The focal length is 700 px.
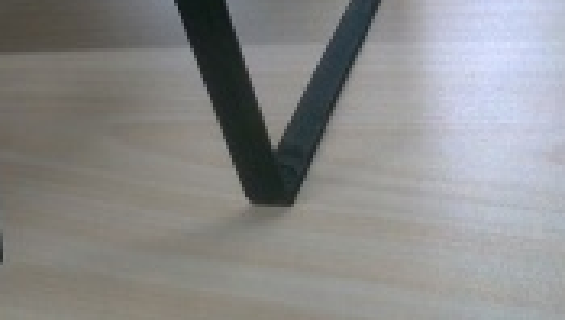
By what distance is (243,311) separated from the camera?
23.0 cm

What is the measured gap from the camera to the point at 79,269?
0.26m

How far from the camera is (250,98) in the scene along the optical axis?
0.814ft

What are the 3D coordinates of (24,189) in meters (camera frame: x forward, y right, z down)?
(0.305, -0.114, 0.013)

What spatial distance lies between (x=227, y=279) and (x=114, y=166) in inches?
3.58

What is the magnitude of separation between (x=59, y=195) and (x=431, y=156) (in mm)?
153

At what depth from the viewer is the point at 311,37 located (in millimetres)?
355

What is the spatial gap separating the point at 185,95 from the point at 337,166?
0.10m

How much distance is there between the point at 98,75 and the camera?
1.224ft

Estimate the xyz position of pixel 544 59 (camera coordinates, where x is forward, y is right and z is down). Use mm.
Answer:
(306, 112, -44)

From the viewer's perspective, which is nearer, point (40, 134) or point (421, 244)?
point (421, 244)

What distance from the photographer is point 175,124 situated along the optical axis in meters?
0.32

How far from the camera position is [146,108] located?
1.106 feet

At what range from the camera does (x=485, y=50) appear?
1.052 ft

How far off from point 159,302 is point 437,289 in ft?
0.30

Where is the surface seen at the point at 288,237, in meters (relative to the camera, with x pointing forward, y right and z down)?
(0.251, 0.002, 0.027)

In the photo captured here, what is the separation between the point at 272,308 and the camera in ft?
0.75

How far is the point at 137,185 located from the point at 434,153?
0.393ft

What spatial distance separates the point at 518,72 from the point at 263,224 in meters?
0.13
